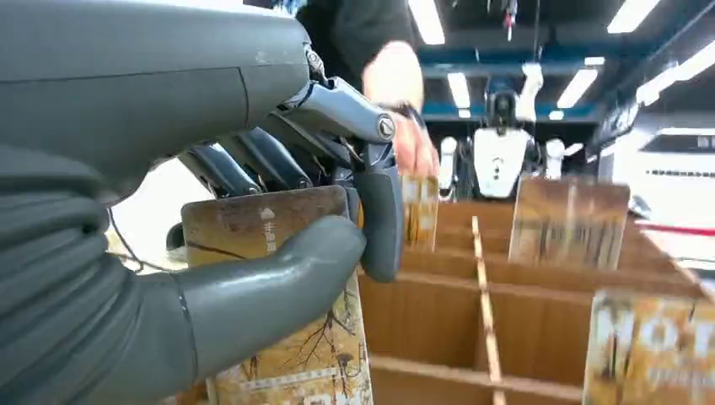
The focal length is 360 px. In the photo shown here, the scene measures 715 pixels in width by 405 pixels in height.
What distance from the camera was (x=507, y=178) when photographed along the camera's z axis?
2022mm

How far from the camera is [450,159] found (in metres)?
2.19

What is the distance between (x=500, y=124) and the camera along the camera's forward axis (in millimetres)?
2125

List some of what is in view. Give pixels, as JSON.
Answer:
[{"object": "brown printed card", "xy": [308, 359]}]
